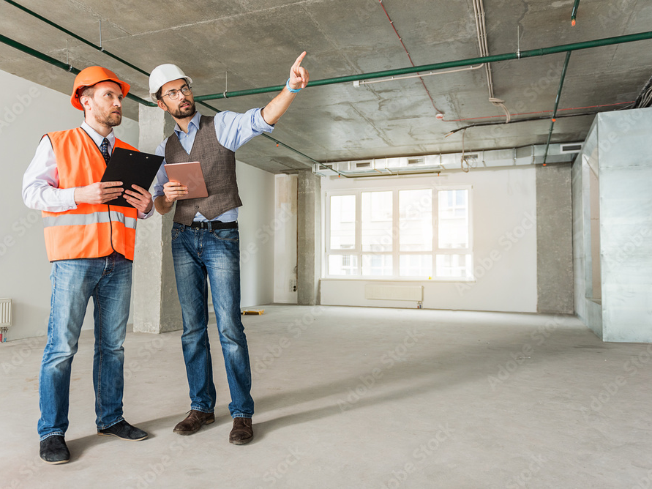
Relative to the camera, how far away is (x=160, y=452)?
1.89m

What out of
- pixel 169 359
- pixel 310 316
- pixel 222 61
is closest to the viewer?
pixel 169 359

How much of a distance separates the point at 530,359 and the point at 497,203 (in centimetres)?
554

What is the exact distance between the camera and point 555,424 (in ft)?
7.69

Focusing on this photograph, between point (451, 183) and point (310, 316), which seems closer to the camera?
point (310, 316)

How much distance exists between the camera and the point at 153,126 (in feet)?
18.5

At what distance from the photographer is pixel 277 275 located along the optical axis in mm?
10624

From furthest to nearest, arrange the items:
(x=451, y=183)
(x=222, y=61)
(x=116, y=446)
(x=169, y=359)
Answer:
(x=451, y=183), (x=222, y=61), (x=169, y=359), (x=116, y=446)

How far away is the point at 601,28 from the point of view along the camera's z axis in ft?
13.7

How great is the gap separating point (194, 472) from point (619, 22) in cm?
473

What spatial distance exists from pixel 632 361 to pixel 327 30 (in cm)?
394

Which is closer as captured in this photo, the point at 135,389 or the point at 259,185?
the point at 135,389

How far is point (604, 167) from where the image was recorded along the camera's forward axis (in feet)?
16.9

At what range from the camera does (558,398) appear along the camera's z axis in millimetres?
2833

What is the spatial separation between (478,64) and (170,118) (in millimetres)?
3519

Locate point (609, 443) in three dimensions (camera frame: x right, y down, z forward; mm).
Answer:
(1249, 876, 2083)

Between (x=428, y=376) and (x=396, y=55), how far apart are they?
3.17 m

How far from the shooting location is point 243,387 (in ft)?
6.87

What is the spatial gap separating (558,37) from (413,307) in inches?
239

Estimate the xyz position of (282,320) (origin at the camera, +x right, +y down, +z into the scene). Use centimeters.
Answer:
(-65, 114, 703)

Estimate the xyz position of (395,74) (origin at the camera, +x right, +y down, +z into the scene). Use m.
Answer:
(0.66, -1.61, 4.45)

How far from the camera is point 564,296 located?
8632 mm
